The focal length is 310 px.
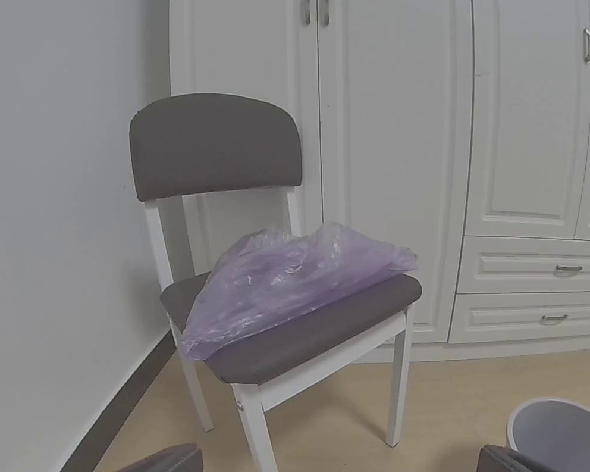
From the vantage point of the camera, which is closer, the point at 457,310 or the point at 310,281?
the point at 310,281

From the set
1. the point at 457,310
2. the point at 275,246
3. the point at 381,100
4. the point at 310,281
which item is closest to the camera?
the point at 310,281

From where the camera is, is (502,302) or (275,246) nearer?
(275,246)

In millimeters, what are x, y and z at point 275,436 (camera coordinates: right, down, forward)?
(-64, 511, 690)

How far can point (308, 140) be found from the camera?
2.639ft

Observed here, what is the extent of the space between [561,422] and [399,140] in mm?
755

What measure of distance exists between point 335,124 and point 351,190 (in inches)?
6.94

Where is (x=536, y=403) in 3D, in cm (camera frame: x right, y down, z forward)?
(45.0, 29.8, 40.8)

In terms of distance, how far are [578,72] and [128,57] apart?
1384 millimetres

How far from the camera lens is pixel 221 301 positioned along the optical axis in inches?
14.29

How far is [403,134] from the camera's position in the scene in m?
0.766

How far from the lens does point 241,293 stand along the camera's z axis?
371mm

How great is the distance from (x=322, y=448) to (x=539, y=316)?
2.743 feet

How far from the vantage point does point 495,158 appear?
29.11 inches

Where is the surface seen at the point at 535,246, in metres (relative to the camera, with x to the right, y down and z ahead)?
(0.724, 0.001, 0.770)

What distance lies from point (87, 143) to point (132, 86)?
32.1 centimetres

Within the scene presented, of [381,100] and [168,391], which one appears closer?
[381,100]

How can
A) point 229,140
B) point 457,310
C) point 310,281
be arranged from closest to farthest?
point 310,281 < point 229,140 < point 457,310

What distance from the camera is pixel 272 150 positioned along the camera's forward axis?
2.371 ft

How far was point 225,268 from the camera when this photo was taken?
0.442 metres

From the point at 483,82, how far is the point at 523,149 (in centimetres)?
21.5

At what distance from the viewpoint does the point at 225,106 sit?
2.143 ft

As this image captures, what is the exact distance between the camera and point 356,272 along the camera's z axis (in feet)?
1.440
